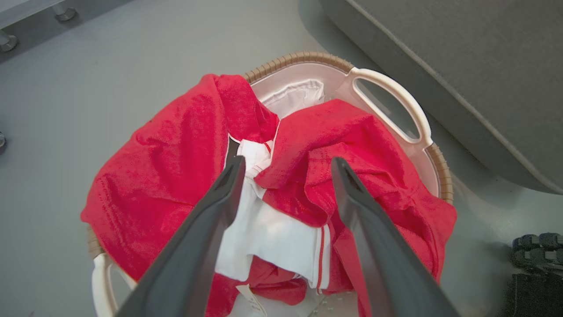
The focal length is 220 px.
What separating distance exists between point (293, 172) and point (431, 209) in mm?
127

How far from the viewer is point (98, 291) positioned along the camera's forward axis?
5.15 inches

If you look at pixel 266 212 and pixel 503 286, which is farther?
pixel 503 286

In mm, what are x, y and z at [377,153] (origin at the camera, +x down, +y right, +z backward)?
(3, 94, -213)

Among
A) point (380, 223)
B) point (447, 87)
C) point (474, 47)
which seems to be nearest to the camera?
point (380, 223)

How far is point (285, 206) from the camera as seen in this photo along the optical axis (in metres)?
0.200

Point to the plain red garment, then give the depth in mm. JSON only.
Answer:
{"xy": [364, 145], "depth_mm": 217}

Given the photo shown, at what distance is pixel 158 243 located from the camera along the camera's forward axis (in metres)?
0.184

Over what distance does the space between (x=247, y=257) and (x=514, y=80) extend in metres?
0.345

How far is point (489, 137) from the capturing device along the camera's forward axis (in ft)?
0.961

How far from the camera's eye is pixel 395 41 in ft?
1.029

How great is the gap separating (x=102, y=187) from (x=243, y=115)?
0.427 feet

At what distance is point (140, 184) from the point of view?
0.174 meters

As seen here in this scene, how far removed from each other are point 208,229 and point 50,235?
1.209 feet

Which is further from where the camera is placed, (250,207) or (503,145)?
(503,145)

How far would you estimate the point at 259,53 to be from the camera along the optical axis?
0.418 metres

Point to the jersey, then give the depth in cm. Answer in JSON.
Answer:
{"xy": [272, 233], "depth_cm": 18.4}

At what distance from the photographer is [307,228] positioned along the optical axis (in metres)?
0.192

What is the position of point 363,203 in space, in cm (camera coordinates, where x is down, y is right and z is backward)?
(1.9, 3.0, -7.8)
